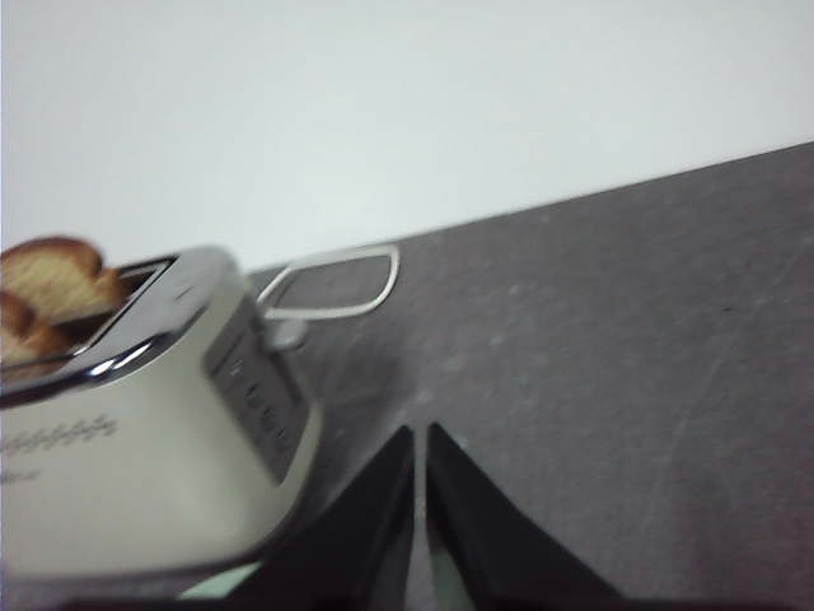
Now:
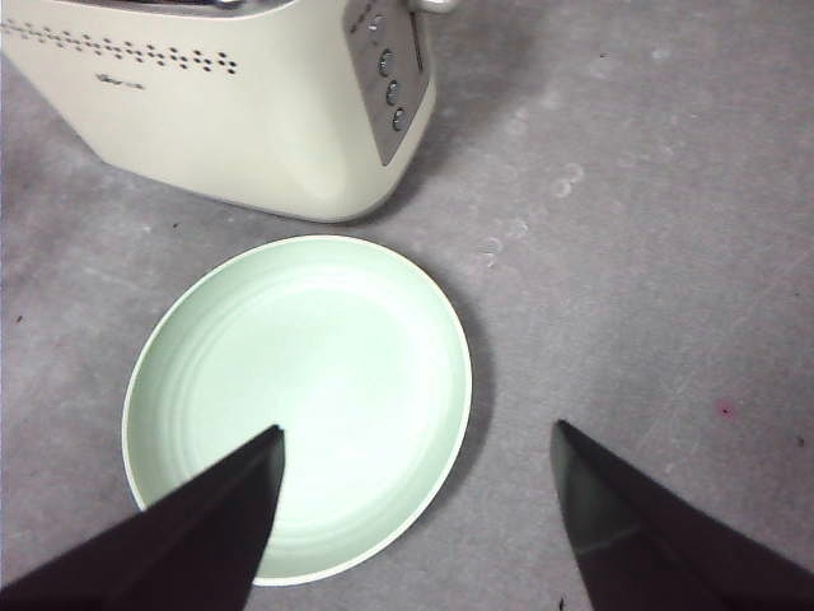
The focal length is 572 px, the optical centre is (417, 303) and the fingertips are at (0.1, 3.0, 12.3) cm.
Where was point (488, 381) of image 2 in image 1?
out of view
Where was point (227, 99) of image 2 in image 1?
[110, 461]
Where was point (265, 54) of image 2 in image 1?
[137, 409]
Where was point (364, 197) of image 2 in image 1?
[265, 519]
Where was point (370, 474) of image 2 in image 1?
out of view
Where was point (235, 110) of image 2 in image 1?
[119, 468]
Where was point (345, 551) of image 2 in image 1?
out of view
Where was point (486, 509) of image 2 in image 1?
out of view
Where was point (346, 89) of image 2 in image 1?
[219, 422]
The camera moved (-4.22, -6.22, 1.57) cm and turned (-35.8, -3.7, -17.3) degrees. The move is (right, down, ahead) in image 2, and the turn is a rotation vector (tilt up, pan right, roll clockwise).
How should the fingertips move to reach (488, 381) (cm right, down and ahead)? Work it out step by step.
Same point in image 1: out of view, so can't triangulate
Estimated depth ≈ 33.5 cm
Right of the camera = (x − centre x) × depth / focal length = (488 − 417) × 33.5 / 572 = 4.2 cm
Down from the camera = (y − centre y) × depth / focal length = (381 − 303) × 33.5 / 572 = 4.6 cm
From the fingertips = (right, down, depth) − fingertips = (4.2, 4.6, 33.5) − (0.1, 3.0, 12.3) = (4.1, 1.6, 21.2) cm
If I closed now, would that point be between the fingertips? no
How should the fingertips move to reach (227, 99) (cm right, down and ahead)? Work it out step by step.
Same point in image 1: (110, 461)
Lens distortion: small
With the camera's turn undone = (110, 461) rotated by (35.8, 3.7, 17.3) degrees = (157, -4)
Disparity in y = -4 − 99 = -103 px
Pixels from centre = -4 − 303 = -307 px
Depth = (focal length × move down − pixels from centre × move ahead) / disparity = (572 × (-6.22) − (-307) × 1.57) / (-103) = (-3557.84 − (-481.99)) / (-103) = -3075.85 / (-103) = 29.9 cm
Right of the camera = (x − centre x) × depth / focal length = (227 − 417) × 29.9 / 572 = -9.9 cm
Down from the camera = (y − centre y) × depth / focal length = (99 − 303) × 29.9 / 572 = -10.7 cm
From the fingertips = (right, down, depth) − fingertips = (-9.9, -10.7, 29.9) − (0.1, 3.0, 12.3) = (-10.0, -13.7, 17.6) cm
If I closed now, would that point be between the fingertips? no
